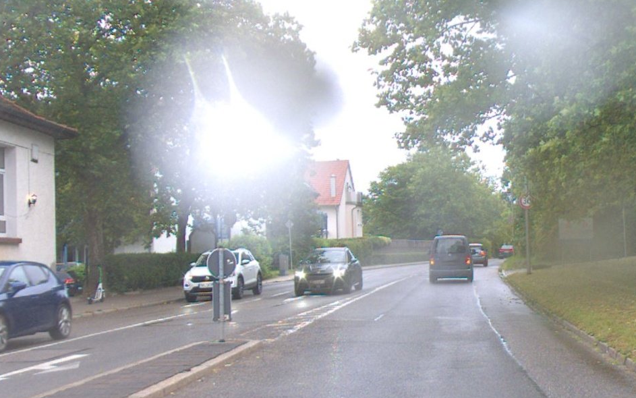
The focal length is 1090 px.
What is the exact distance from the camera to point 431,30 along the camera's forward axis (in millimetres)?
25358

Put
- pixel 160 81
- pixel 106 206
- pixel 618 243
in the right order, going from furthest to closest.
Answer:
pixel 618 243, pixel 106 206, pixel 160 81

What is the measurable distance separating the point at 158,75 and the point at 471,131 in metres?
12.7

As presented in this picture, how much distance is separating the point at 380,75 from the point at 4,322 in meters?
14.1

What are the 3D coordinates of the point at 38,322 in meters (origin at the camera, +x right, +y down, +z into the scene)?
(-4.80, 2.04, 19.47)

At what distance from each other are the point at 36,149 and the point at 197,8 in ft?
24.3

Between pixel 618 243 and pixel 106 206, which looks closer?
pixel 106 206

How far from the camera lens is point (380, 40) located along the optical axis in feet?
95.5

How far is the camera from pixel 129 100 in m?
37.5

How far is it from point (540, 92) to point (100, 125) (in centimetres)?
1584

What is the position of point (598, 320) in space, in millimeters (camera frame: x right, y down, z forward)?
(4848, 2006, 18442)

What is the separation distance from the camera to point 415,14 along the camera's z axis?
28.6 metres

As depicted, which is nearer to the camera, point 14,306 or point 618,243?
point 14,306

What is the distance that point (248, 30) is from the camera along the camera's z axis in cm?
3776

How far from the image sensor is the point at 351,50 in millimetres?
29775

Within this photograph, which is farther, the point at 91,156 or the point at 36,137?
the point at 91,156

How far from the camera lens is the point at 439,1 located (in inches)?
1004

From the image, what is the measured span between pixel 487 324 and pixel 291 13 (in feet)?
67.6

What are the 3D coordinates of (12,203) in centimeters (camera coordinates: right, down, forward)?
(-834, 13, 3127)

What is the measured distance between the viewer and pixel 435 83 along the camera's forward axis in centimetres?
2885

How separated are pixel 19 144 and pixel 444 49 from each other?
12.5m

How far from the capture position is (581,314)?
66.6ft

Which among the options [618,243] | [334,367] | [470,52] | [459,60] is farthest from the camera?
[618,243]
